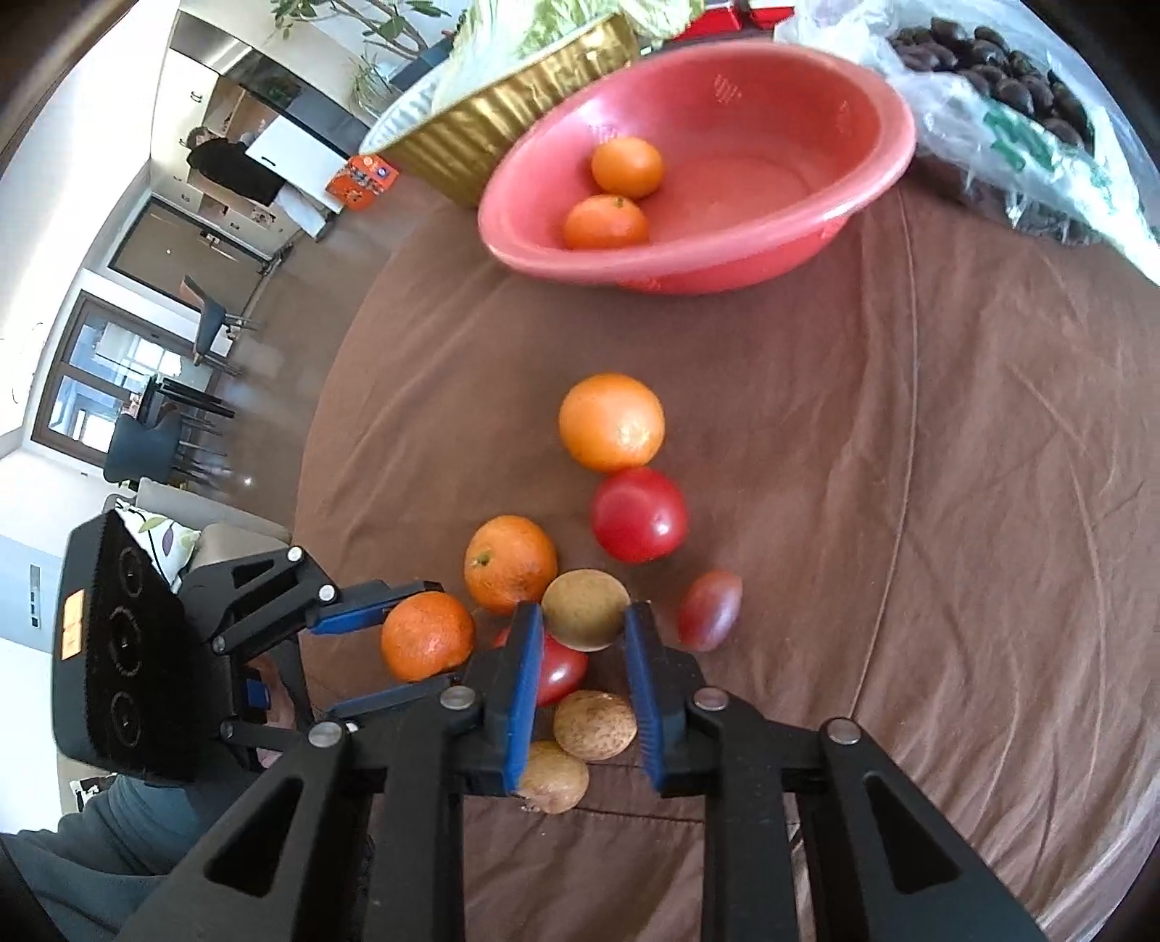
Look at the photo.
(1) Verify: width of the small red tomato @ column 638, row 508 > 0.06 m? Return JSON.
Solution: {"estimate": false}
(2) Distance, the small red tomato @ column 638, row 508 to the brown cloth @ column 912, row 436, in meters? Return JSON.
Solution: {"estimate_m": 0.094}
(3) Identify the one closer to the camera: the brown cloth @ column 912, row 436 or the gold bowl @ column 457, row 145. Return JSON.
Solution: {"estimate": "brown cloth"}
